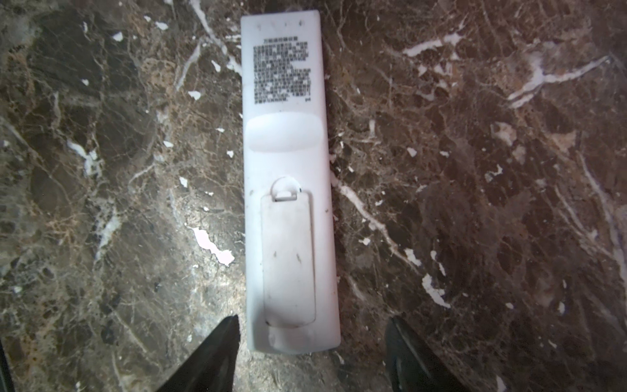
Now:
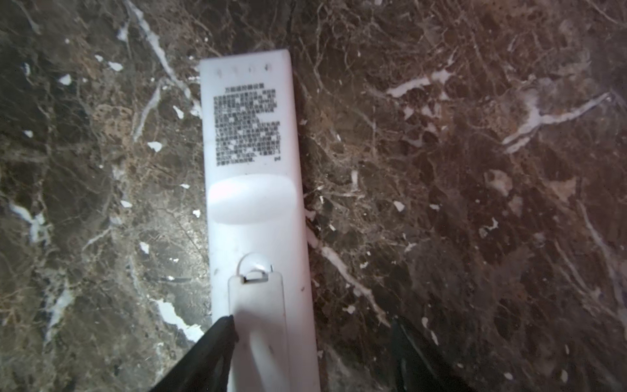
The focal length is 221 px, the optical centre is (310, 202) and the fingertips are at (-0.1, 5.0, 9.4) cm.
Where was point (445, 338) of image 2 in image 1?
[452, 270]
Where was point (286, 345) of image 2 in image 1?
[311, 255]
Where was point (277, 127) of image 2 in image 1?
[308, 73]
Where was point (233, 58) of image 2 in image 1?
[271, 15]
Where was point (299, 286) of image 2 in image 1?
[324, 208]
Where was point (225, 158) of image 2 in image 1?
[262, 98]
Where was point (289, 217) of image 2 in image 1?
[317, 148]
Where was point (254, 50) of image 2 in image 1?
[285, 13]
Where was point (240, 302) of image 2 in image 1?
[271, 216]
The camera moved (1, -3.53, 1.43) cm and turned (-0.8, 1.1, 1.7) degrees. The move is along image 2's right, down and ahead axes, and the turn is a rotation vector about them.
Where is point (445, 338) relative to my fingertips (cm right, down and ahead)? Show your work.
Match in image 1: (452, 270)
Lens distortion: small
Corrected for the turn = (452, 270) rotated by (0.8, -1.1, -1.7) degrees = (447, 262)
Disparity in y = 262 - 338 = -76 px
Pixels from centre = 262 - 202 = 60 px
Depth = (focal length * move down - pixels from centre * move ahead) / disparity = (221 * (-3.53) - 60 * 1.43) / (-76) = (-780.13 - 85.8) / (-76) = -865.93 / (-76) = 11.4 cm
Right of the camera: about 7.0 cm
Down from the camera: about 6.6 cm
Offset = (right, down, depth) - fingertips = (7.0, 6.6, 11.4) - (-0.1, 5.0, 9.4) = (7.1, 1.6, 2.0) cm
Would the fingertips close on that exact spot? no
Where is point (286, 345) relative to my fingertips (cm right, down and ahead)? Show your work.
Match in image 1: (311, 255)
Lens distortion: small
Corrected for the turn = (311, 255) rotated by (0.8, -1.1, -1.7) degrees = (308, 252)
Disparity in y = 252 - 345 = -93 px
Pixels from centre = 252 - 202 = 50 px
Depth = (focal length * move down - pixels from centre * move ahead) / disparity = (221 * (-3.53) - 50 * 1.43) / (-93) = (-780.13 - 71.5) / (-93) = -851.63 / (-93) = 9.2 cm
Right of the camera: about -1.0 cm
Down from the camera: about 5.5 cm
Offset = (right, down, depth) - fingertips = (-1.0, 5.5, 9.2) - (-0.1, 5.0, 9.4) = (-0.9, 0.5, -0.2) cm
Would the fingertips close on that exact spot? yes
